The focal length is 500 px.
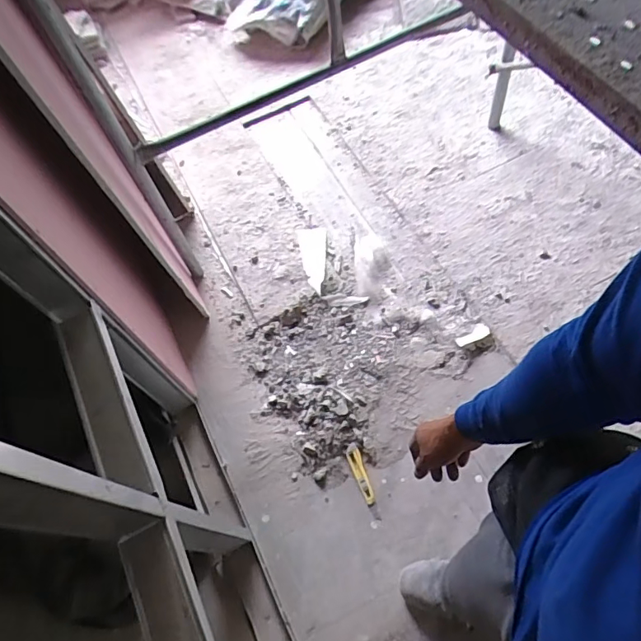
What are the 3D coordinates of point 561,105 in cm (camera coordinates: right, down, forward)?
(90.2, -80.3, 187.3)

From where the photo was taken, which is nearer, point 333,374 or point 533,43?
point 533,43

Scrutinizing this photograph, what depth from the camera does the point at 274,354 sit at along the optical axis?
1468 mm

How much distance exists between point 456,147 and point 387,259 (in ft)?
1.831

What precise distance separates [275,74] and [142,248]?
54.44 inches

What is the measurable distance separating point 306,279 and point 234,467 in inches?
23.49

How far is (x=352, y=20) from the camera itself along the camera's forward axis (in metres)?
2.104

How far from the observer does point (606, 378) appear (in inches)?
17.01

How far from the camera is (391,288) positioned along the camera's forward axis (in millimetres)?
1545

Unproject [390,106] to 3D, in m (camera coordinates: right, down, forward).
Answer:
(0.275, -0.835, 1.955)

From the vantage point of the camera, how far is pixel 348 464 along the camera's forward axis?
4.311ft

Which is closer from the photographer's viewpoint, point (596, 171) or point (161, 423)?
point (161, 423)

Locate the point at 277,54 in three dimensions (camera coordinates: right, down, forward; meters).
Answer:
(-0.191, -1.174, 2.212)

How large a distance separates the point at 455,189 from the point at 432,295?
441mm

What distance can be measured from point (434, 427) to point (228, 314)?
95.8 centimetres

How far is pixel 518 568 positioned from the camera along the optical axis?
0.473m

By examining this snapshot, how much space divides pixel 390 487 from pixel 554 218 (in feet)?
3.315

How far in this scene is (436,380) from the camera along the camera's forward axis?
4.602 feet

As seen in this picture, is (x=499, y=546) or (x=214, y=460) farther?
(x=214, y=460)

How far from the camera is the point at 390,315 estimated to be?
59.05 inches

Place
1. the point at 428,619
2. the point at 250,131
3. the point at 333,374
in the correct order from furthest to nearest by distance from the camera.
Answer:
the point at 250,131 > the point at 333,374 > the point at 428,619

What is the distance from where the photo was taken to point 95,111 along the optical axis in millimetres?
1119

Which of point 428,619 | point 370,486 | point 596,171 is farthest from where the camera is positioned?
point 596,171
